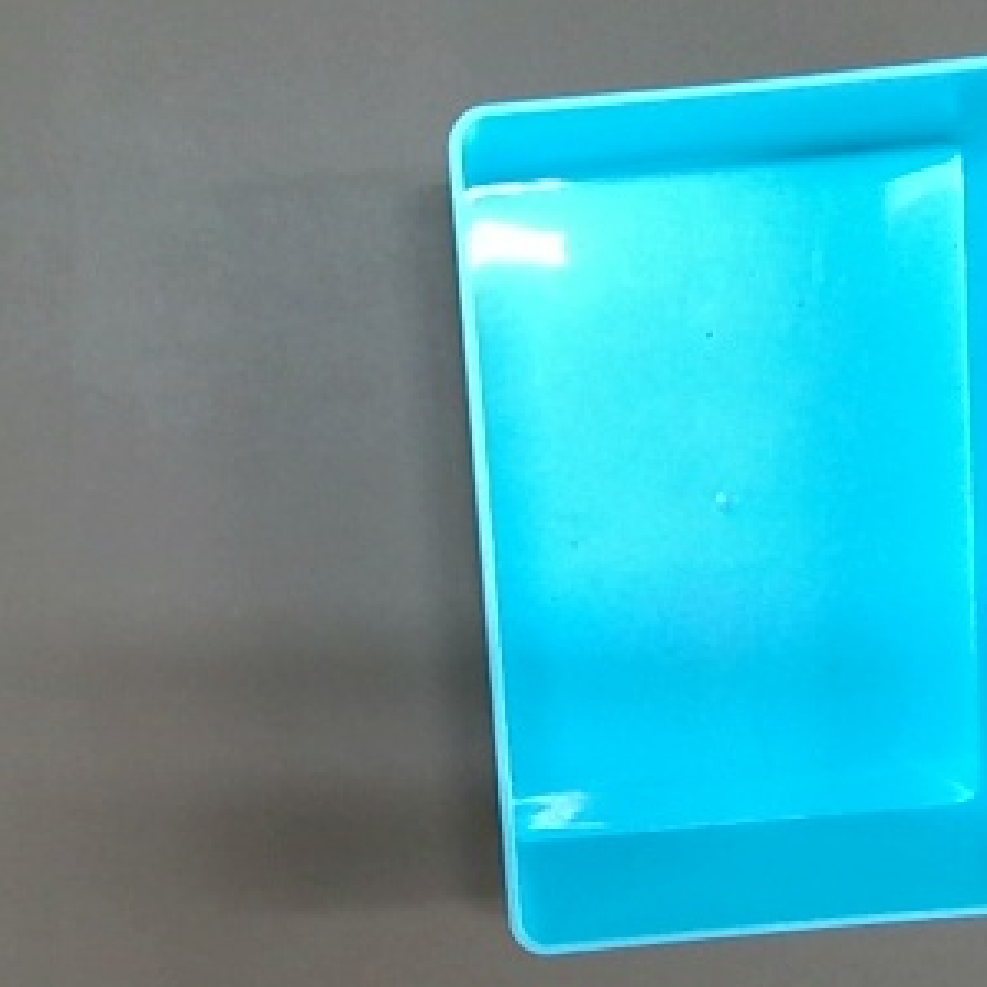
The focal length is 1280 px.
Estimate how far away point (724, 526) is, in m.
0.570
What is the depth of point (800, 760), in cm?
58.2
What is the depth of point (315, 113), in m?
0.553
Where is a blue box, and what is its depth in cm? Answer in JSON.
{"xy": [793, 328], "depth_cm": 56.0}
